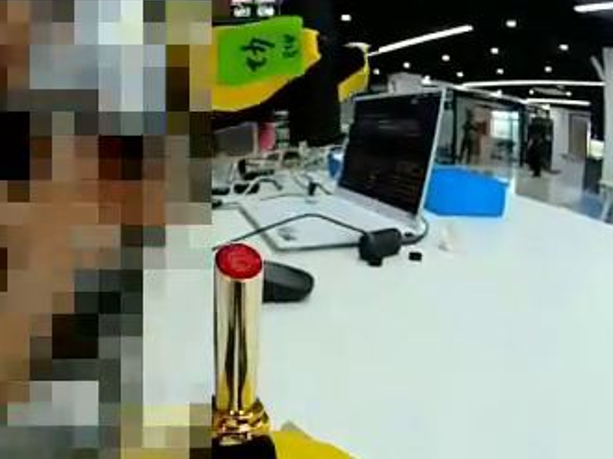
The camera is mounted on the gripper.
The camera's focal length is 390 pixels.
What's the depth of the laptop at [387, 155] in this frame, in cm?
74.1 cm or so.

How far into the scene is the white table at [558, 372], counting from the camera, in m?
Approximately 0.291 m.

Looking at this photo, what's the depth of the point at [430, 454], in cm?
It's about 21.6 cm away.

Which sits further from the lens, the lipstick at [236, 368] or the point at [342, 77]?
It's the point at [342, 77].

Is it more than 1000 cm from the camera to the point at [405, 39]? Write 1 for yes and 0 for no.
0

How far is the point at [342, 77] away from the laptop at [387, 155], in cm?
Approximately 64.3 cm.

